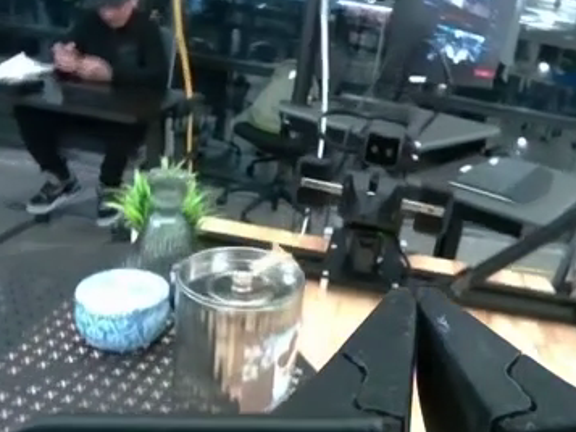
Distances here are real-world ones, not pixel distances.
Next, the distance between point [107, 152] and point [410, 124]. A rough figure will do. Taking depth into account, point [107, 152] and point [410, 124] are 7 ft apart.
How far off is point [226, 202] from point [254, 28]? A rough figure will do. From point [254, 28] to point [226, 202] it is 4 ft.
